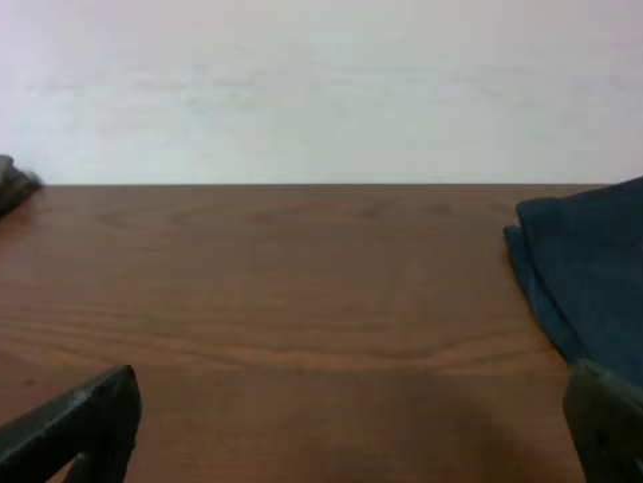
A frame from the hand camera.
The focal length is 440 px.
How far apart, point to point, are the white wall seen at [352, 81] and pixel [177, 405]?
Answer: 40.1 cm.
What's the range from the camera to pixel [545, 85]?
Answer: 49.8 cm.
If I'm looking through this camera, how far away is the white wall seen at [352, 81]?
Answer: 52.3 cm.
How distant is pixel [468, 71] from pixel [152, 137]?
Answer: 41.6 cm.
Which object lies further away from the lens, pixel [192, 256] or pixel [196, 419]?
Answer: Pixel [192, 256].
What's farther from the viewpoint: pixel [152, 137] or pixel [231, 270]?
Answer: Pixel [152, 137].
